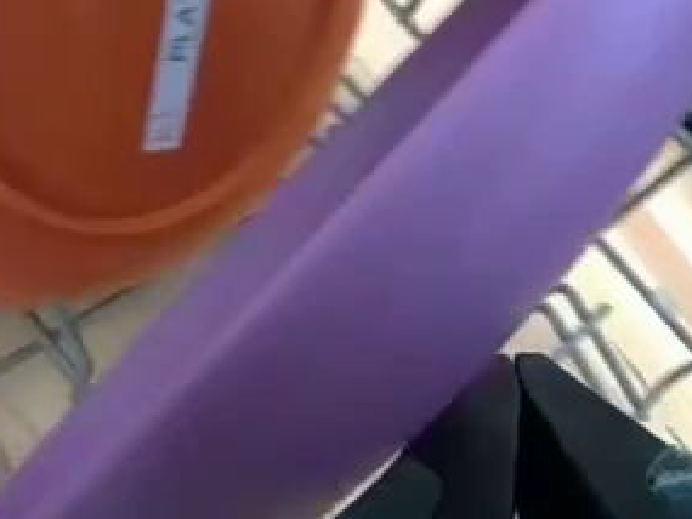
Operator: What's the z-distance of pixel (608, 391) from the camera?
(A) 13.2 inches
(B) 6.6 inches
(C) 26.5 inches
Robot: A
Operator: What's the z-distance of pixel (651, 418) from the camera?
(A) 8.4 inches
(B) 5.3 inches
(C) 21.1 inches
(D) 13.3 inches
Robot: D
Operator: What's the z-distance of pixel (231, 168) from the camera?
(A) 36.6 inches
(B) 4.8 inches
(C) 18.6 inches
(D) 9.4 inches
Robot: D
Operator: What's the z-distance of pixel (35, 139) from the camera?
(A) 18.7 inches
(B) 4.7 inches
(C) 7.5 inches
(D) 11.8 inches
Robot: C
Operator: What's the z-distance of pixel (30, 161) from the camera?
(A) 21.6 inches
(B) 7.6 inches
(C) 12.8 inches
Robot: B
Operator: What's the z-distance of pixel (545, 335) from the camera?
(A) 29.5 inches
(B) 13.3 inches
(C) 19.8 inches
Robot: B
